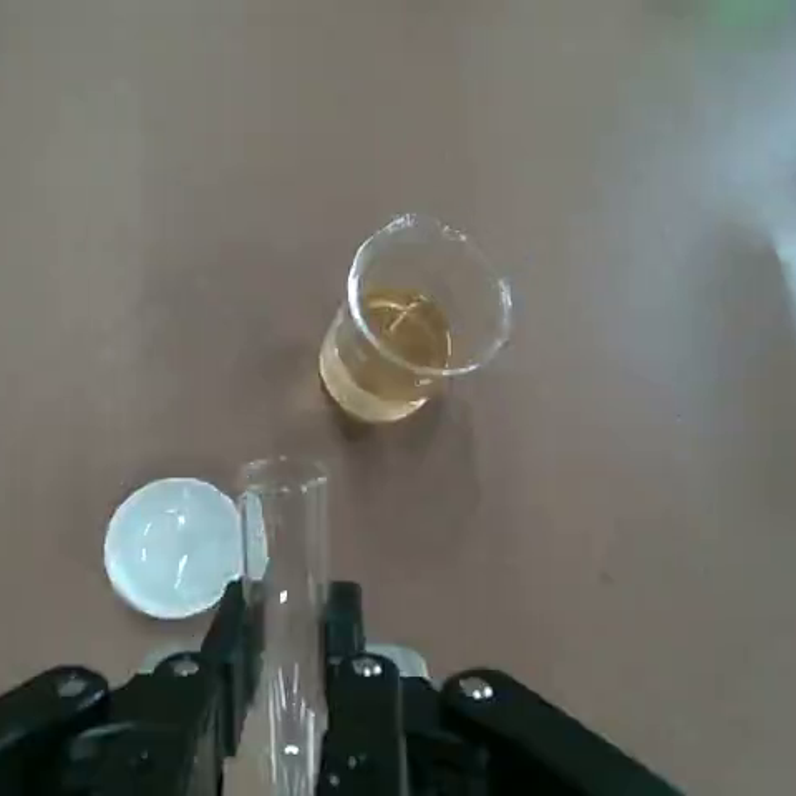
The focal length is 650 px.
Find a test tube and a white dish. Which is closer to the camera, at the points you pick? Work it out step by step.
Test tube: pixel (284, 534), depth ≈ 15.7 cm
White dish: pixel (173, 548), depth ≈ 31.3 cm
Compare the depths: 15.7 < 31.3
Closer: test tube
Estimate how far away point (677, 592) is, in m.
0.385
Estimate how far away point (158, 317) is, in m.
0.366
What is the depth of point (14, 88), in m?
0.389
